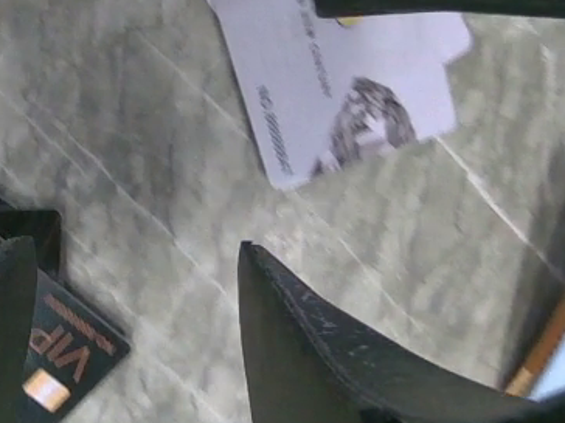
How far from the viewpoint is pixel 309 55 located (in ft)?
0.604

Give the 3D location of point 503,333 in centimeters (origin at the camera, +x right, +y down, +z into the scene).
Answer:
(6.7, 3.8, 22.5)

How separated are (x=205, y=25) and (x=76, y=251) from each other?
0.072 metres

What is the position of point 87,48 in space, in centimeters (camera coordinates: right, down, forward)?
(-5.1, -4.3, 16.8)

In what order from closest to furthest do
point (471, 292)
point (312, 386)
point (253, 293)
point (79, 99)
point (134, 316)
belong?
point (312, 386) → point (253, 293) → point (79, 99) → point (134, 316) → point (471, 292)

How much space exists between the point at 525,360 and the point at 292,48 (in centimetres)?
12.5

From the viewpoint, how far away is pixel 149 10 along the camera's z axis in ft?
0.558

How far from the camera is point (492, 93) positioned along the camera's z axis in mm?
201

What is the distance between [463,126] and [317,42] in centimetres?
5.0

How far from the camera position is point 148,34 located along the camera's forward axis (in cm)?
17.2

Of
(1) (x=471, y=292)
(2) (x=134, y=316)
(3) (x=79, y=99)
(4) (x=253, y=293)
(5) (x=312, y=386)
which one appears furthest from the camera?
(1) (x=471, y=292)

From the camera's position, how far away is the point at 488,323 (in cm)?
22.2

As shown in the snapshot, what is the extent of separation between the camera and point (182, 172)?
18.4 cm

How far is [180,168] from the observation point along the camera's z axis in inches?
7.24

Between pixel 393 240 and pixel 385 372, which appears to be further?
pixel 393 240

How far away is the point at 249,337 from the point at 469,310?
0.340 feet

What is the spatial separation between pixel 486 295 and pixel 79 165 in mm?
129

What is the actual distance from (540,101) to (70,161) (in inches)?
5.30

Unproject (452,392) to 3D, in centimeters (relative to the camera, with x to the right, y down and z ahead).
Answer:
(1.7, 1.9, 7.5)

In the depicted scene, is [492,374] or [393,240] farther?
[492,374]

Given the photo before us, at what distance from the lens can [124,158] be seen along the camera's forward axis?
179 mm

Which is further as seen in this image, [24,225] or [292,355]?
[24,225]

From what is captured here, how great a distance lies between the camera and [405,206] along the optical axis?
8.04 inches
